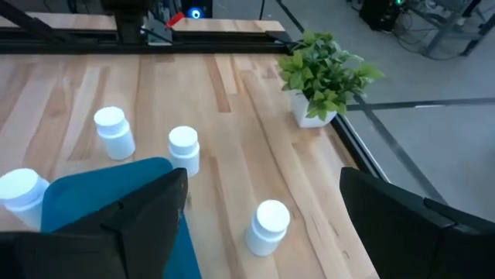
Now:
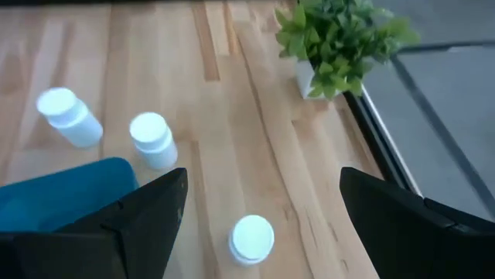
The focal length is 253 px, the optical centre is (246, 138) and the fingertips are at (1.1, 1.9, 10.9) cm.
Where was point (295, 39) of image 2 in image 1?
[294, 76]
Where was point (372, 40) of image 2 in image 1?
[350, 78]
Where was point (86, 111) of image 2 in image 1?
[128, 128]
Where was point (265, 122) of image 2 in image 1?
[270, 144]
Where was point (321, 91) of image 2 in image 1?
[315, 113]
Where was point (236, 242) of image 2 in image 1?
[260, 219]
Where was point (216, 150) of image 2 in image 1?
[231, 164]
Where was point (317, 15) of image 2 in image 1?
[309, 59]
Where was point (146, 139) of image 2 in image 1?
[181, 145]
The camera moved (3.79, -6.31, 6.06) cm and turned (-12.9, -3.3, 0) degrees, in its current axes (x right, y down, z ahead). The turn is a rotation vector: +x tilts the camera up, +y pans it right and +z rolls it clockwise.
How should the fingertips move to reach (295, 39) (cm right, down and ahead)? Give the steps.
Match in image 1: (294, 76)
Lens distortion: small
With the camera's turn undone = (294, 76) rotated by (12.9, 3.3, 0) degrees = (314, 10)
Disparity in y = 10 − 39 = -29 px
Pixels from centre = 10 − 138 = -128 px
Depth = (focal length × move down − pixels from centre × move ahead) ÷ disparity = (253 × (-6.31) − (-128) × 6.06) ÷ (-29) = (-1596.43 − (-775.68)) ÷ (-29) = -820.75 ÷ (-29) = 28.3 cm
Right of the camera = (x − centre x) × depth ÷ focal length = (295 − 246) × 28.3 ÷ 253 = 5.5 cm
Down from the camera = (y − centre y) × depth ÷ focal length = (39 − 138) × 28.3 ÷ 253 = -11.1 cm
From the fingertips = (right, down, depth) − fingertips = (5.5, -11.1, 28.3) − (1.1, 1.9, 10.9) = (4.4, -13.0, 17.4) cm
Is that point where the fingertips would close? no
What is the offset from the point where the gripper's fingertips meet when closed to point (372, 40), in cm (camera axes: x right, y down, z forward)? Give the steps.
Match in image 1: (350, 78)
Lens distortion: small
With the camera's turn undone = (350, 78) rotated by (12.9, 3.3, 0) degrees = (377, 11)
Disparity in y = 11 − 40 = -29 px
Pixels from centre = 11 − 138 = -127 px
Depth = (focal length × move down − pixels from centre × move ahead) ÷ disparity = (253 × (-6.31) − (-127) × 6.06) ÷ (-29) = (-1596.43 − (-769.62)) ÷ (-29) = -826.81 ÷ (-29) = 28.5 cm
Right of the camera ≈ 14.3 cm
Down from the camera ≈ -11.2 cm
From the fingertips = (right, down, depth) − fingertips = (14.3, -11.2, 28.5) − (1.1, 1.9, 10.9) = (13.2, -13.1, 17.6) cm
Is that point where the fingertips would close? no
